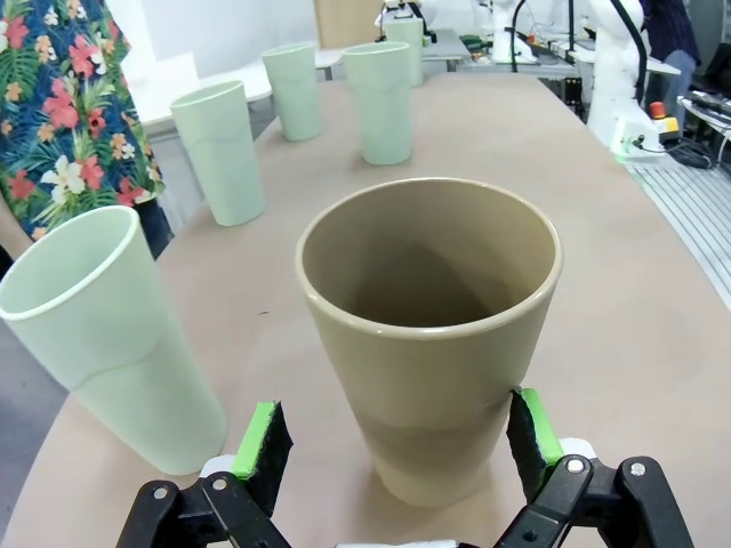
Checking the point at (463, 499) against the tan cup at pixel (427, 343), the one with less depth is the tan cup at pixel (427, 343).
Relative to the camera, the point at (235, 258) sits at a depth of 431 millimetres.
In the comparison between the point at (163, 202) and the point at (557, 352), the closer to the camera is the point at (557, 352).
